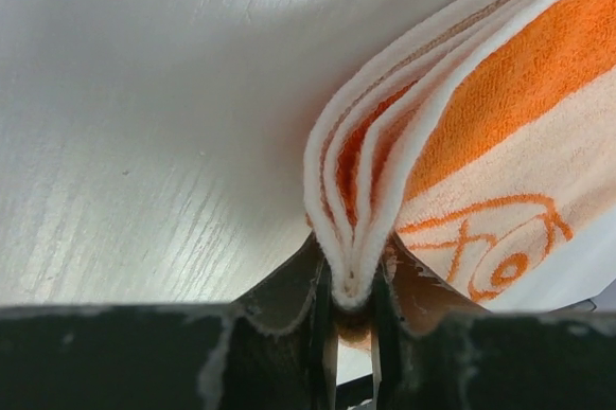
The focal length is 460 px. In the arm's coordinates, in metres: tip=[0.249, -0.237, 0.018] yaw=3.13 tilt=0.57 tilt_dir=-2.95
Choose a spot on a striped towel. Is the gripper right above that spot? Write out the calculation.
Striped towel: at (492, 132)
Where the gripper would land: (336, 197)
Offset right in the picture ≈ 0.054 m
Offset up in the picture ≈ 0.016 m
Picture right, in the arm's axes = (cos(yaw), sin(yaw)) = (cos(3.13), sin(3.13)) = (-1.000, 0.012)
Picture up, in the arm's axes = (-sin(yaw), cos(yaw)) = (-0.012, -1.000)
Move = offset right × picture right + offset up × picture up = 0.054 × (-1.000, 0.012) + 0.016 × (-0.012, -1.000) = (-0.054, -0.015) m
Target = tip + move = (0.249, -0.237) + (-0.054, -0.015) = (0.195, -0.252) m
Distance to move = √((-0.054)² + (-0.015)²) = 0.056 m
Lined up (within 0.02 m)? 0.056 ≥ 0.02, so no
